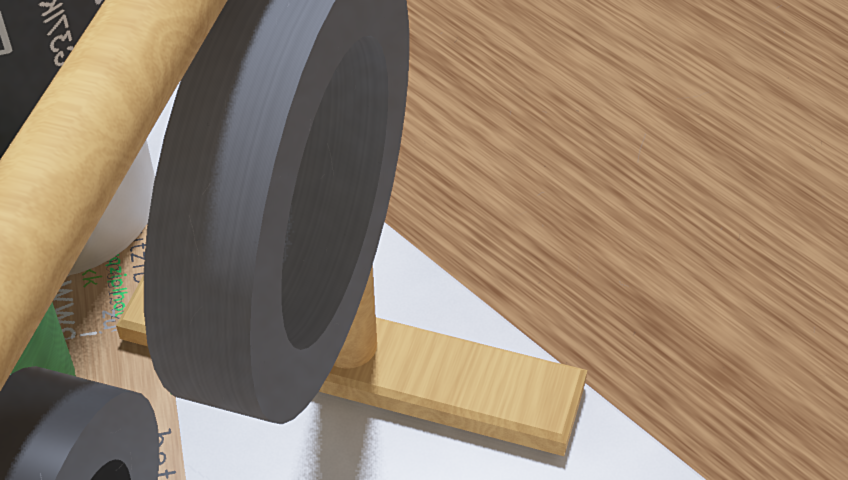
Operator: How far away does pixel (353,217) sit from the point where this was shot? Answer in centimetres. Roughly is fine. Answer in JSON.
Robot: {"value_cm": 39}
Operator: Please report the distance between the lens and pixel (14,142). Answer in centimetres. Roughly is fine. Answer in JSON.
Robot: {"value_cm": 25}
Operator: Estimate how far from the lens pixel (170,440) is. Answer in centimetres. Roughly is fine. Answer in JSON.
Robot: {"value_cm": 50}
